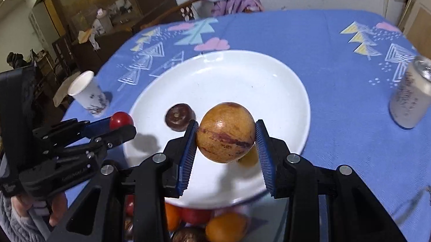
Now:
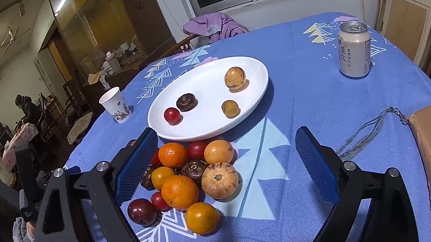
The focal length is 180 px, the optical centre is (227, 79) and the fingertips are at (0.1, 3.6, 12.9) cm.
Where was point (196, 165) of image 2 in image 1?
[193, 239]
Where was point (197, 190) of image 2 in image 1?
out of view
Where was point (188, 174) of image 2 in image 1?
out of view
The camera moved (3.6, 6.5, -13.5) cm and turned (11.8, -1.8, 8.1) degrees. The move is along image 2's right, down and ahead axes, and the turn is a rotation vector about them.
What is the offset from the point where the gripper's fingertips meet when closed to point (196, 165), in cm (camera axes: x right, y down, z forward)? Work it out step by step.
In image 1: (193, 239)
Lens distortion: too large to triangulate
Depth by eye ≈ 22.1 cm
Right of the camera ≈ -4.1 cm
Down from the camera ≈ 11.6 cm
Offset = (right, down, depth) − fingertips = (-4.1, 11.6, 22.1) − (0.1, 3.6, 12.9) = (-4.2, 8.0, 9.2) cm
Would closing now pinch that exact spot? no
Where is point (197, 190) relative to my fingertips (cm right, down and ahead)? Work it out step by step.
In image 1: out of view, so can't triangulate
Depth by eye ≈ 18.5 cm
Right of the camera ≈ -3.6 cm
Down from the camera ≈ 13.4 cm
Offset = (right, down, depth) − fingertips = (-3.6, 13.4, 18.5) − (0.1, 3.6, 12.9) = (-3.7, 9.8, 5.6) cm
Would closing now pinch that exact spot? no
